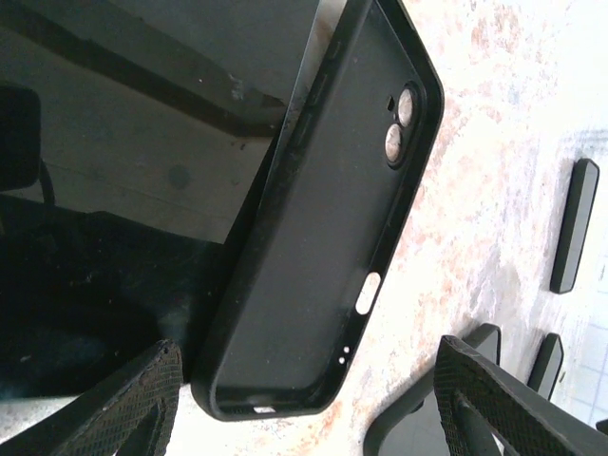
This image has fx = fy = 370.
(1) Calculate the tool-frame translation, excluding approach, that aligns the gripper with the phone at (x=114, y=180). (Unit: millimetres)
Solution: 43 mm left, 45 mm up
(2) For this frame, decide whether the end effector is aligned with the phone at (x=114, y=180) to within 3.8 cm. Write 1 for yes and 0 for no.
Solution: 0
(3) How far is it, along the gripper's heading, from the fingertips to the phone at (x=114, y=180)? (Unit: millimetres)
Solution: Approximately 8 mm
